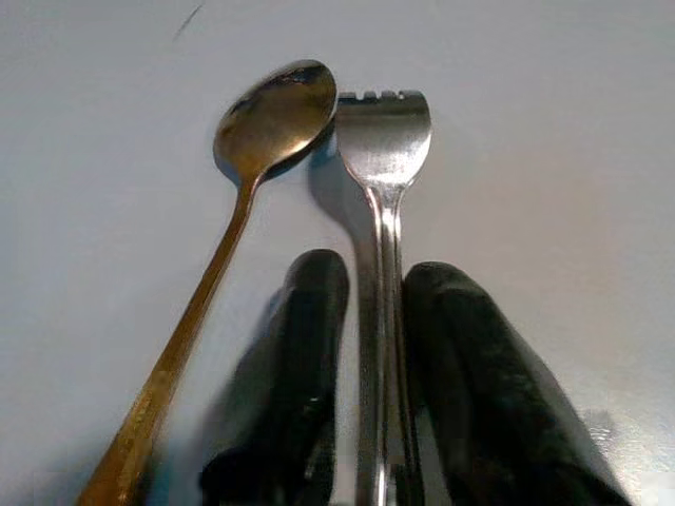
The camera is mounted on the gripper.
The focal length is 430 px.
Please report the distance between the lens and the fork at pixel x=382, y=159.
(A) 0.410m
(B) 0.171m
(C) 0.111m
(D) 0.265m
C
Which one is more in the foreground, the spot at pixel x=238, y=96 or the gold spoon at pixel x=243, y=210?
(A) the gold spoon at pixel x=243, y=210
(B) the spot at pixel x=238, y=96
A
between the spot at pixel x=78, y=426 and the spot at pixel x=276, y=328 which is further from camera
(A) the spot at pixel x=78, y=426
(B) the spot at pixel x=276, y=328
A
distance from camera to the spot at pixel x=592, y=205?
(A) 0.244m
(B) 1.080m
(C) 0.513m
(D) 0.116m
D
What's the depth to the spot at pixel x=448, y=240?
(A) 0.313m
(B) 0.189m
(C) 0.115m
C
